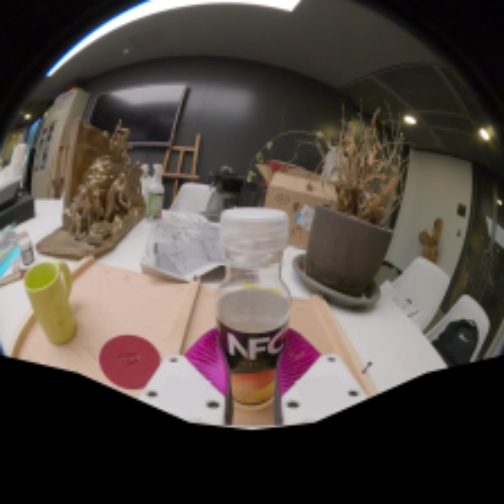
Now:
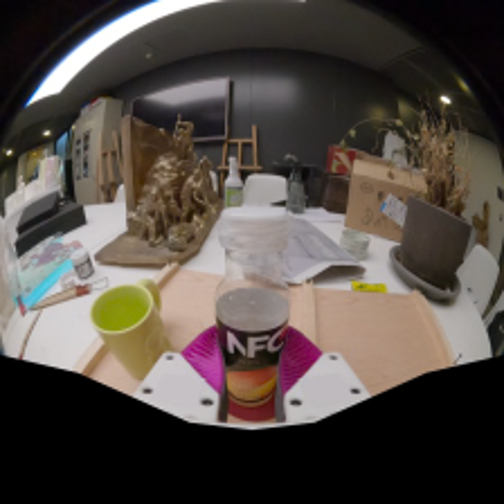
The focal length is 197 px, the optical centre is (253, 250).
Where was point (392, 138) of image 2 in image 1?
[334, 156]
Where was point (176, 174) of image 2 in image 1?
[106, 176]
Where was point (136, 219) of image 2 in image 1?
[68, 215]
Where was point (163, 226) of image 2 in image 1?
[87, 223]
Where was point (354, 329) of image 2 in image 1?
hidden
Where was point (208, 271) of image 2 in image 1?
[115, 265]
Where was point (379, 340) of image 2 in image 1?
hidden
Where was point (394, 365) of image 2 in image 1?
hidden
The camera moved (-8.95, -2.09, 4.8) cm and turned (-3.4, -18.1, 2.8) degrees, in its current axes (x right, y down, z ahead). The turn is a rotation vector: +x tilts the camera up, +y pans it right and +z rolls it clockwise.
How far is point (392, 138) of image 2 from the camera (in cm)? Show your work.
Same point in image 1: (334, 156)
Lens distortion: too large to triangulate
Depth ≈ 147.0 cm
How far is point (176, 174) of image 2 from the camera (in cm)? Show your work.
Same point in image 1: (106, 176)
Lens distortion: too large to triangulate
Depth ≈ 51.0 cm
